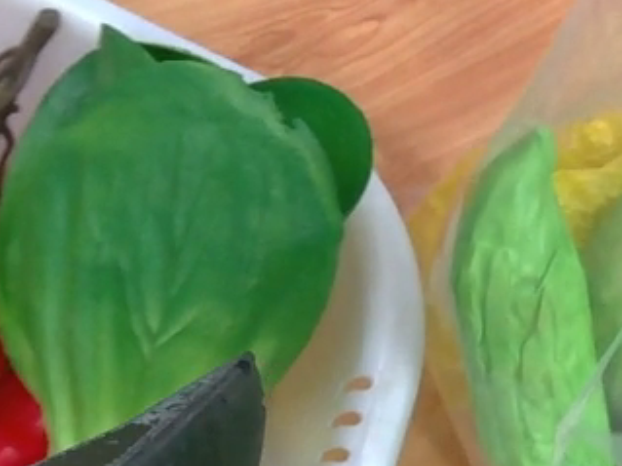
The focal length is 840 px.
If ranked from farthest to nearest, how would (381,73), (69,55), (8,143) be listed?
(381,73)
(8,143)
(69,55)

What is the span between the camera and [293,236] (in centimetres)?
25.7

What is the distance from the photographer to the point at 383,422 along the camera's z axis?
25.9 centimetres

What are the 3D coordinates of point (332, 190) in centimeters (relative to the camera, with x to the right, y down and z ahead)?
(0.7, -1.2, 25.6)

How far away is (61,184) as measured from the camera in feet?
0.87

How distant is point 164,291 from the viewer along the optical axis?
26.2 centimetres

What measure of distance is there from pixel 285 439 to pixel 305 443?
0.068ft

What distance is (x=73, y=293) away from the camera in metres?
0.27

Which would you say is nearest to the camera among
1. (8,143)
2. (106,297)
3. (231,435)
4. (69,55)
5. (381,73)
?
(231,435)

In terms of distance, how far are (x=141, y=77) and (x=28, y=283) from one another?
0.246 ft

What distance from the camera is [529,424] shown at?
0.782 feet

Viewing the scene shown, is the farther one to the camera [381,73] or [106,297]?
[381,73]

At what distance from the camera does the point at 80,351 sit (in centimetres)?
27.2

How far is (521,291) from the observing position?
238 millimetres

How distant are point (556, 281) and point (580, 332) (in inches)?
0.64

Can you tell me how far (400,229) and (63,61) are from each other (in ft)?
0.40

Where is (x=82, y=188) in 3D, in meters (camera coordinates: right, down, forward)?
(-0.064, -0.012, 0.263)

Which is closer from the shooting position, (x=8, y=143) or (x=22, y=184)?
(x=22, y=184)

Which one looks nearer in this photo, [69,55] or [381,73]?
[69,55]

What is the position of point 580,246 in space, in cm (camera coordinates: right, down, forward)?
(8.1, 0.4, 24.6)

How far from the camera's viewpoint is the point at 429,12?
1.664ft

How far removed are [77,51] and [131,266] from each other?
3.17 inches

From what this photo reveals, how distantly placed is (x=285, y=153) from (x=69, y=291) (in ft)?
0.25
